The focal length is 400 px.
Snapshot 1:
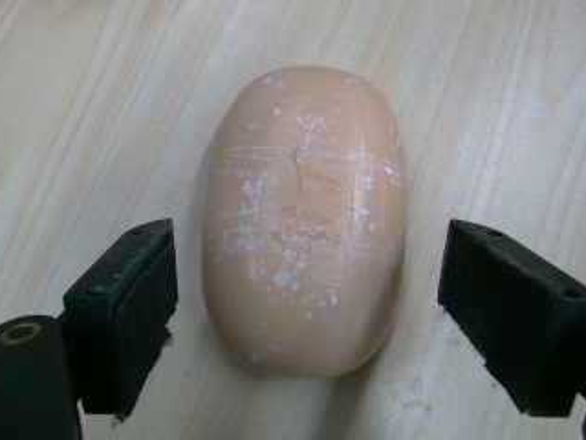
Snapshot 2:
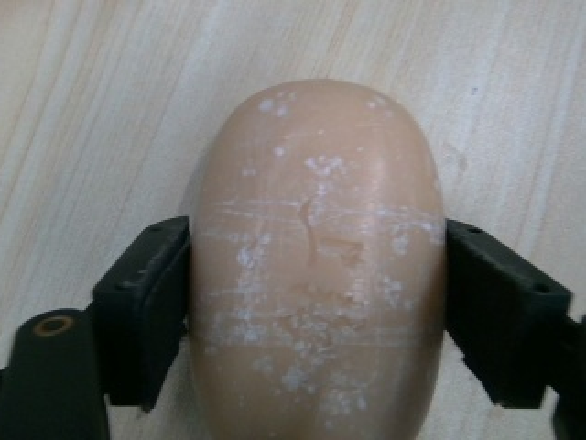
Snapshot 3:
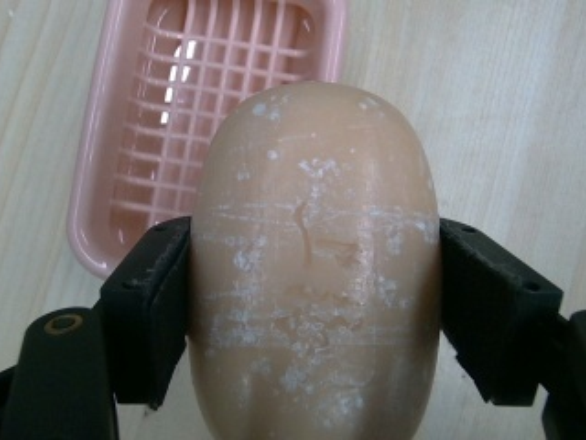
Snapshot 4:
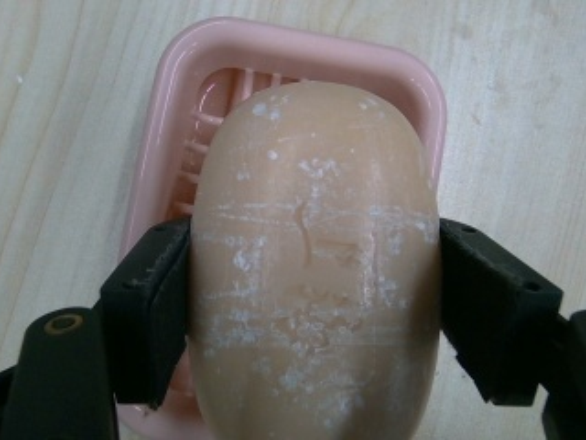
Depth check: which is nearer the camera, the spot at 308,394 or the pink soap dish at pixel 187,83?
spot at 308,394
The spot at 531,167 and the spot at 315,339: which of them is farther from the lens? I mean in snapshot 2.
spot at 531,167
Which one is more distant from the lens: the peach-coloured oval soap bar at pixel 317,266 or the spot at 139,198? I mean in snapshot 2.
spot at 139,198
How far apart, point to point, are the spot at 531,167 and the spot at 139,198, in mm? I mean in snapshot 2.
110
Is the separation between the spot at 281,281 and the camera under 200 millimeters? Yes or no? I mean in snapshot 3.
yes
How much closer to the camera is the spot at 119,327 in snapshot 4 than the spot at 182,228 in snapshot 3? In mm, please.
23
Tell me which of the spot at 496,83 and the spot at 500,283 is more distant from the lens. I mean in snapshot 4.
spot at 496,83
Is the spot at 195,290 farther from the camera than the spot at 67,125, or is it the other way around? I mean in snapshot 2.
spot at 67,125
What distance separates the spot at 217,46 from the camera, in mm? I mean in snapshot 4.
114
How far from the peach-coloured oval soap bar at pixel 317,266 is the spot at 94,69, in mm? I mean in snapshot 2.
89
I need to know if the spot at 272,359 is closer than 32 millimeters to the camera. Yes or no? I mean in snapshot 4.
no
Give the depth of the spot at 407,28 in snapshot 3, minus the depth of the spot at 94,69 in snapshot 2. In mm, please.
60
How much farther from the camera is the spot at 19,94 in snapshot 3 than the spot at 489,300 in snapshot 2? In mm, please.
91
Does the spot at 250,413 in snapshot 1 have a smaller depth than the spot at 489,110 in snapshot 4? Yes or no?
yes
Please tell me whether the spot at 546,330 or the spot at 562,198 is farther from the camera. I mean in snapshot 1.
spot at 562,198
